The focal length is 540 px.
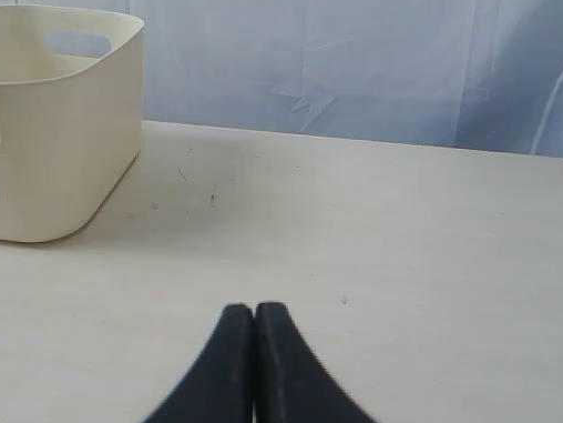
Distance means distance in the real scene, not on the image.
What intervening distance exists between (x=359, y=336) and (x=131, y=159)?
317 millimetres

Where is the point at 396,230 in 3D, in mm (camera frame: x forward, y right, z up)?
(521, 108, -18)

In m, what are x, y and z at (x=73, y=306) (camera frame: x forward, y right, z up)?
(0.390, -0.149, -0.069)

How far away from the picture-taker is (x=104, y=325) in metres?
0.38

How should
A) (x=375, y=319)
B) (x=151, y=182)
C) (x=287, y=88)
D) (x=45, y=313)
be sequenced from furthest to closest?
1. (x=287, y=88)
2. (x=151, y=182)
3. (x=375, y=319)
4. (x=45, y=313)

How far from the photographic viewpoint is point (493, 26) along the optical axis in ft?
2.36

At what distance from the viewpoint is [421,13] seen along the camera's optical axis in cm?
71.6

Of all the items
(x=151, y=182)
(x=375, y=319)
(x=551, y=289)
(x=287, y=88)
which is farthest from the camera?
(x=287, y=88)

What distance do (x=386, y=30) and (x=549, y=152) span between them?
0.31 m

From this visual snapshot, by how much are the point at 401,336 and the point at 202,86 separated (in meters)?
0.53

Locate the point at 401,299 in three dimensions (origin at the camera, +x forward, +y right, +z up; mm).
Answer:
(433, 93, -68)

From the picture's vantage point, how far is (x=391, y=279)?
454mm

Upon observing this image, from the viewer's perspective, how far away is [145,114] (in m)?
0.84

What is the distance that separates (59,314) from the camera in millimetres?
381

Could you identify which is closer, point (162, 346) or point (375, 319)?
point (162, 346)

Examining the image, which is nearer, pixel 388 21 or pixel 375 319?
pixel 375 319

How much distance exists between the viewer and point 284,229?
50.6 cm

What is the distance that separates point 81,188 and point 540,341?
37.2 centimetres

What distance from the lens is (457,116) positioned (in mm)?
796

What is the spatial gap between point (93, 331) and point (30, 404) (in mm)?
65

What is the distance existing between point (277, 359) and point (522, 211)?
544mm

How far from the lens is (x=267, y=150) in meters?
0.65

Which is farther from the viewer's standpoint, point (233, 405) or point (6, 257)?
point (6, 257)
